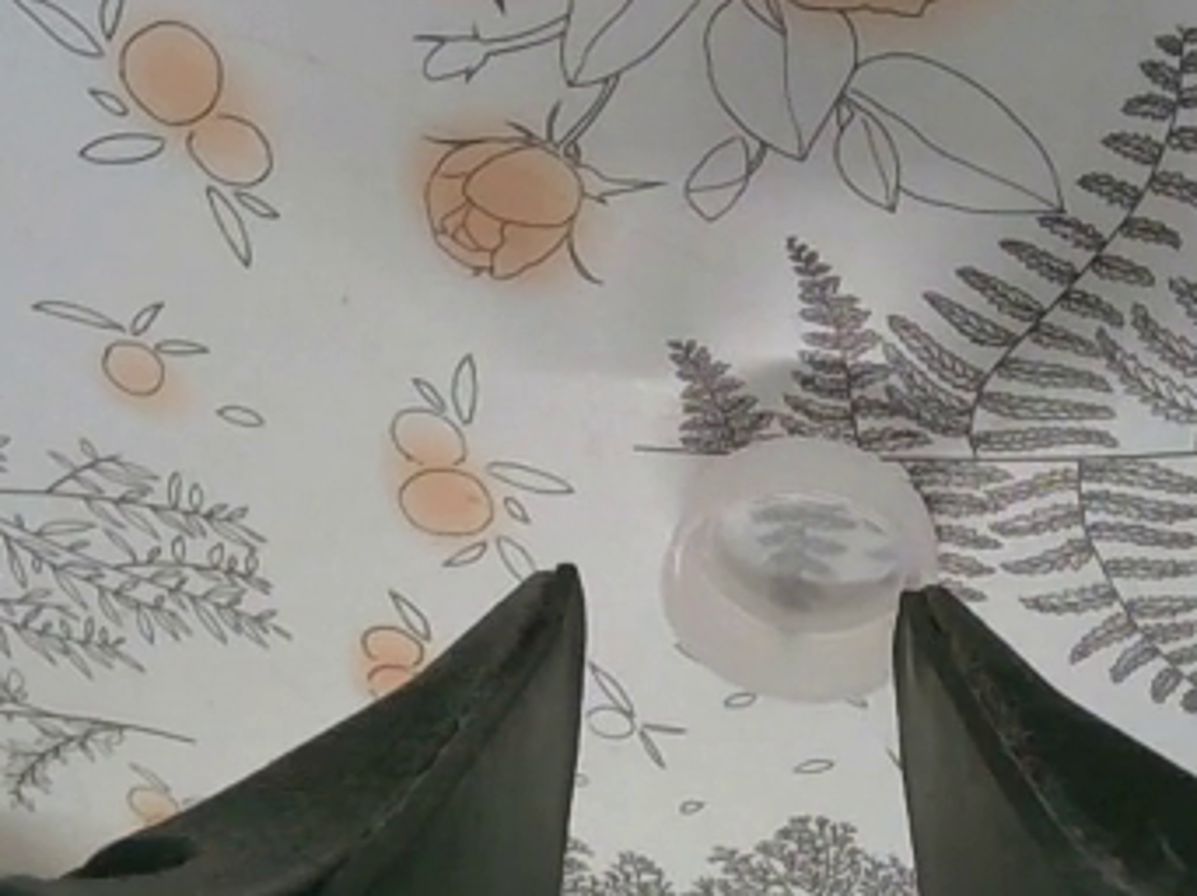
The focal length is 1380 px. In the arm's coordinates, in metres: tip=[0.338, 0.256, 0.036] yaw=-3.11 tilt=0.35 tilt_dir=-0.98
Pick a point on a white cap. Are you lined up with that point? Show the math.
White cap: at (806, 565)
Going straight down, the gripper lands at: (773, 489)
Error right in the image ≈ 0.004 m
Error up in the image ≈ -0.011 m
Image right, in the arm's axes = (cos(yaw), sin(yaw)) = (cos(-3.11), sin(-3.11)) = (-1.000, -0.032)
Image up, in the arm's axes = (-sin(yaw), cos(yaw)) = (0.032, -1.000)
Move = error right × image right + error up × image up = 0.004 × (-1.000, -0.032) + (-0.011) × (0.032, -1.000) = (-0.004, 0.011) m
Target = tip + move = (0.338, 0.256) + (-0.004, 0.011) = (0.334, 0.267) m
Length of the move = √((-0.004)² + 0.011²) = 0.012 m
Lined up (within 0.02 m)? 0.012 < 0.02, so yes
